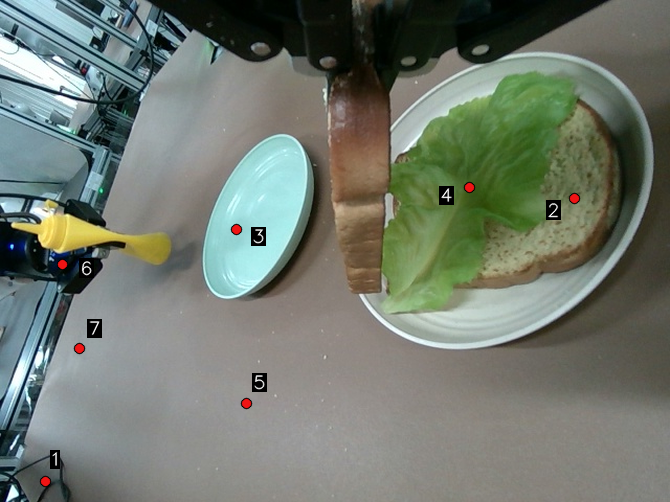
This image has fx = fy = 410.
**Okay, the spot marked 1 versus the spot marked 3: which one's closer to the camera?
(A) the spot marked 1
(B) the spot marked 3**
B

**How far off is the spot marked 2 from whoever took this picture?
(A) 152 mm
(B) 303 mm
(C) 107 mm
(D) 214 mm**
D

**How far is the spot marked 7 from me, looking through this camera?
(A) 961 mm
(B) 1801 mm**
A

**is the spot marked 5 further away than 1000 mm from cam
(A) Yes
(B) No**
B

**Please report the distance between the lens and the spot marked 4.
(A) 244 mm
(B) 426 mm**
A

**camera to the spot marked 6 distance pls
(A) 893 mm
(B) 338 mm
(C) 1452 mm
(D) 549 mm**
D

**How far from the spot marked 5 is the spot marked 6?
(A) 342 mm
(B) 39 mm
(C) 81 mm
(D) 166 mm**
A

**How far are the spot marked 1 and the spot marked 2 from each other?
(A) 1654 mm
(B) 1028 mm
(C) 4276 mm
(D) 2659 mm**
B

